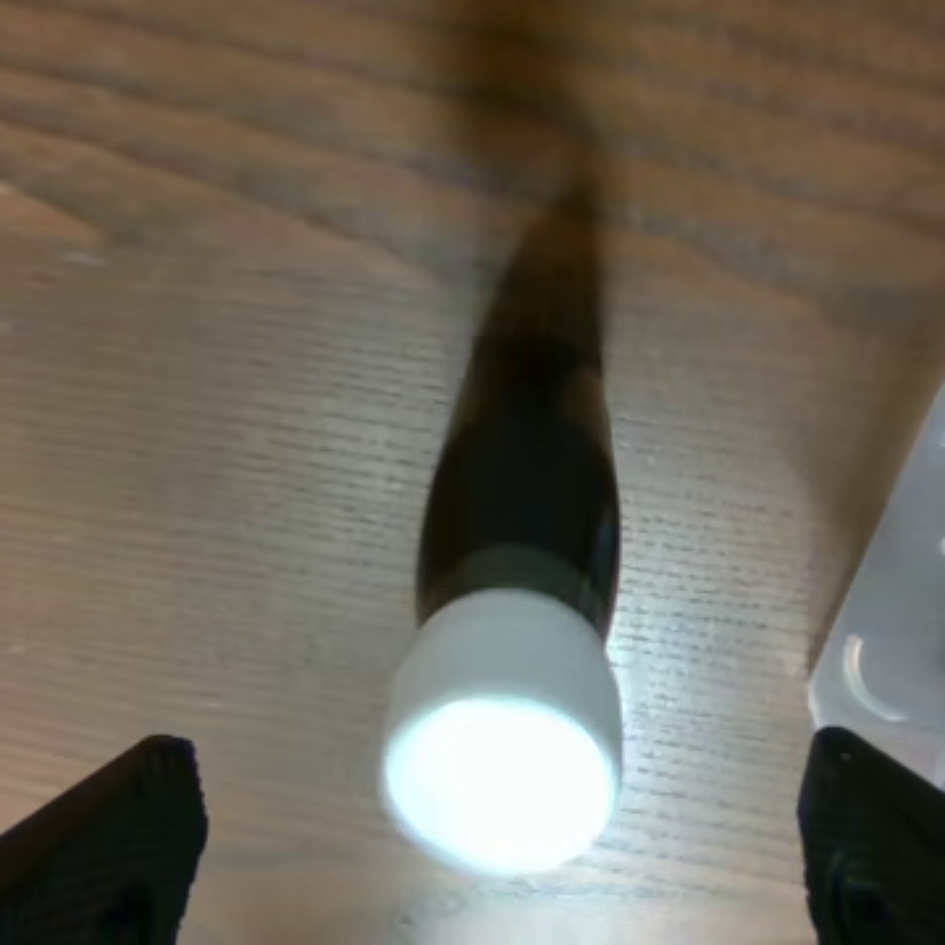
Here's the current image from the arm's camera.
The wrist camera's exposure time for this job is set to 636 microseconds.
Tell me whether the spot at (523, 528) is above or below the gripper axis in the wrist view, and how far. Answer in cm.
0.9 cm up
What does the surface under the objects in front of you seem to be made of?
It seems to be made of wood, or something with a wood-grain finish.
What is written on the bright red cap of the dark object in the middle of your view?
The cap is white, not red.
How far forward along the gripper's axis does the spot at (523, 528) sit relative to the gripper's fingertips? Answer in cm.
approximately 4.0 cm
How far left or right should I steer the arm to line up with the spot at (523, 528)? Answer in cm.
0.7 cm to the right
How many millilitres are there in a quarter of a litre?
250 millilitres
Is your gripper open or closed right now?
It is open.
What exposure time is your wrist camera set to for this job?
636 microseconds
